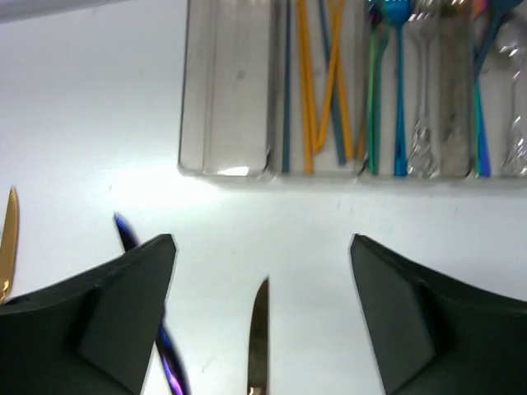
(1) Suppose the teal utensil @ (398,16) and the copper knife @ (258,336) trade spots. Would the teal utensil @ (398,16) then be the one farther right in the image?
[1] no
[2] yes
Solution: [1] no
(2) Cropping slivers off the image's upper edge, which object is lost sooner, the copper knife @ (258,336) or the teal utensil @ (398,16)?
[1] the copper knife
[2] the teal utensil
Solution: [2] the teal utensil
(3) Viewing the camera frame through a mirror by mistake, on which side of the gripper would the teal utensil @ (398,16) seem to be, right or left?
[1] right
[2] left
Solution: [2] left
